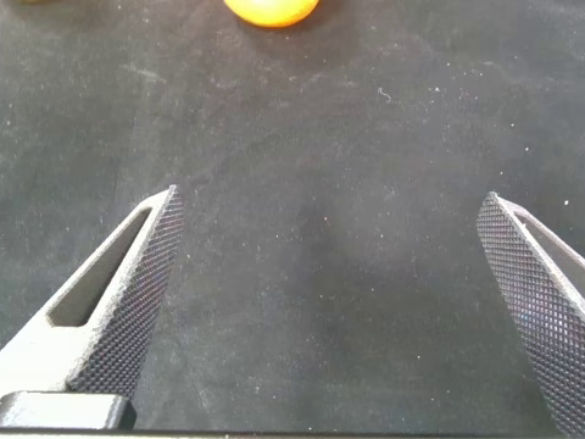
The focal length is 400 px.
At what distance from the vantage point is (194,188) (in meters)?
0.22

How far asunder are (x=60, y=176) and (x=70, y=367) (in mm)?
182

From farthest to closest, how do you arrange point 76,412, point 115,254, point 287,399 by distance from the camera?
point 287,399 > point 115,254 > point 76,412

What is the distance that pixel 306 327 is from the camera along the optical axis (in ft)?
0.63

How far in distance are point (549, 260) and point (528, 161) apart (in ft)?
0.52

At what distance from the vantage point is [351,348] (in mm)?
189

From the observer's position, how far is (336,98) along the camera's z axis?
0.799ft

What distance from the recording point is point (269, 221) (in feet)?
0.70

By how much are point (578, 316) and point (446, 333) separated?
0.384ft

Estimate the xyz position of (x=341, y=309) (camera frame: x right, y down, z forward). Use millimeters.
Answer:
(25, 44, 196)

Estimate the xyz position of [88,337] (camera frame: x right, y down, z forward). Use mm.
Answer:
(-41, 23, 79)

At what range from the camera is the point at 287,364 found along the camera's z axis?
0.609ft

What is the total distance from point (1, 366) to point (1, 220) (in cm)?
17.4

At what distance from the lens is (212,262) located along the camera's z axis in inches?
8.04

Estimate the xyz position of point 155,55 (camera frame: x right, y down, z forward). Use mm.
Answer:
(-88, -105, 257)

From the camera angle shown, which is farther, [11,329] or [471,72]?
[471,72]

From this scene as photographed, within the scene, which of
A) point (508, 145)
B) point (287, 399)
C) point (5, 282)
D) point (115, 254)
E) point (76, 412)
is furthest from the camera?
point (508, 145)

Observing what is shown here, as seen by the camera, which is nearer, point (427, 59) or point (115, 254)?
point (115, 254)

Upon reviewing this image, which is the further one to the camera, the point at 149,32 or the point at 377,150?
the point at 149,32

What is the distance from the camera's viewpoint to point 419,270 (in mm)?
203

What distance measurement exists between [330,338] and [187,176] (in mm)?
117

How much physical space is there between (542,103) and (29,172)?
12.16 inches

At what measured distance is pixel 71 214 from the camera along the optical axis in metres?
0.21
